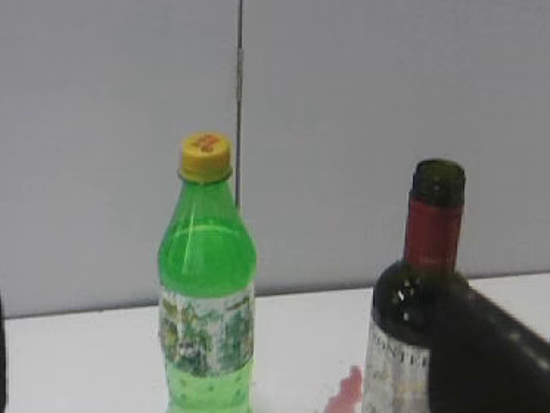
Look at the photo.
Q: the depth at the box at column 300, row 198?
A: no box in this image
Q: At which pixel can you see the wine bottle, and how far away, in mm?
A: column 412, row 391, 428 millimetres
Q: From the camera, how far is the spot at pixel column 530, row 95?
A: 639 millimetres
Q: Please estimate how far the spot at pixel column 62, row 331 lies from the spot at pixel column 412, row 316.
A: 320 millimetres
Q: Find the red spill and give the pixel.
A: column 344, row 403
